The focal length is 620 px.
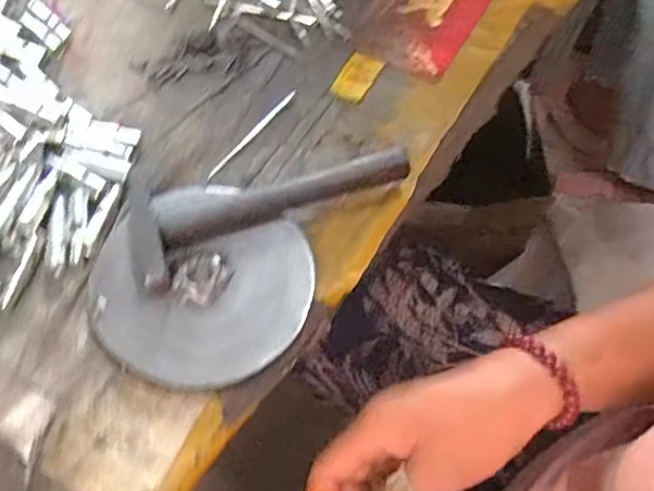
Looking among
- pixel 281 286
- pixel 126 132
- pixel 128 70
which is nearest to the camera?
pixel 281 286

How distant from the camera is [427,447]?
343 mm

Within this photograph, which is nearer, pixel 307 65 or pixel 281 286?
pixel 281 286

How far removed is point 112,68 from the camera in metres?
0.460

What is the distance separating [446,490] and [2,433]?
0.235 m

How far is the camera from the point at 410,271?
0.505 meters

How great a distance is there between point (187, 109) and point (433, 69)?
7.18 inches

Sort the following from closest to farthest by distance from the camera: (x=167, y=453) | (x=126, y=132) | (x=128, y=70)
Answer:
1. (x=167, y=453)
2. (x=126, y=132)
3. (x=128, y=70)

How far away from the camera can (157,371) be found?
0.321 meters

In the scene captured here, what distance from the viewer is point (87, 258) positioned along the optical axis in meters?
0.361

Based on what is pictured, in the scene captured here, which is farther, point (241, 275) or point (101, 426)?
point (241, 275)

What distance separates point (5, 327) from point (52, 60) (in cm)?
22.4

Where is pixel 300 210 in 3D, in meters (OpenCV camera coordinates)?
(-0.017, -0.021, 0.385)

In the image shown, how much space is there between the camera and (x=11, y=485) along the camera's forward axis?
0.972 ft

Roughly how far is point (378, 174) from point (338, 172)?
24 mm

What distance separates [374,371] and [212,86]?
0.828ft

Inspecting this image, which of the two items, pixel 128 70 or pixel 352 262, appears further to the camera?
pixel 128 70

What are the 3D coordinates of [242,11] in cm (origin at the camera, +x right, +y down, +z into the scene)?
(-6.8, -18.5, 49.1)

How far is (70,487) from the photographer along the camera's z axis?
11.68 inches

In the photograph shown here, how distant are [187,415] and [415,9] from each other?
35.8 cm

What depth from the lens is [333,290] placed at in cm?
36.9

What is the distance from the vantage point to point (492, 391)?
34.7 cm

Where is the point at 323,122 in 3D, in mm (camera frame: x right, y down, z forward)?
(-3, -85, 434)
